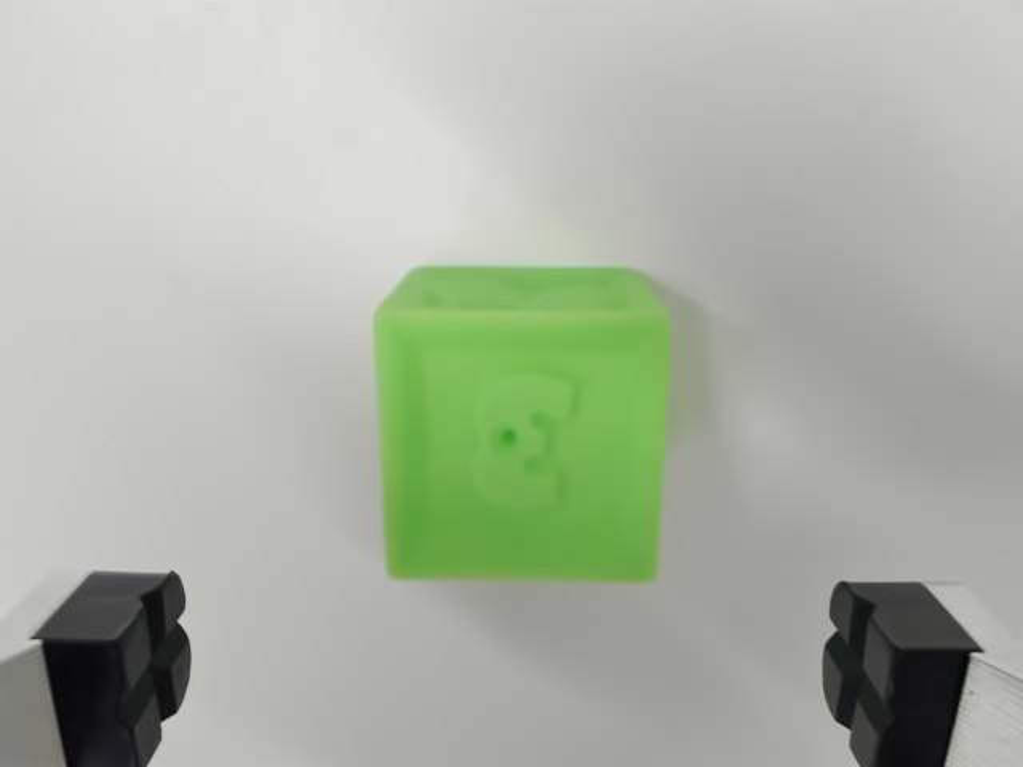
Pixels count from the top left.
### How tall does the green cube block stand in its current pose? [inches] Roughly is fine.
2 in

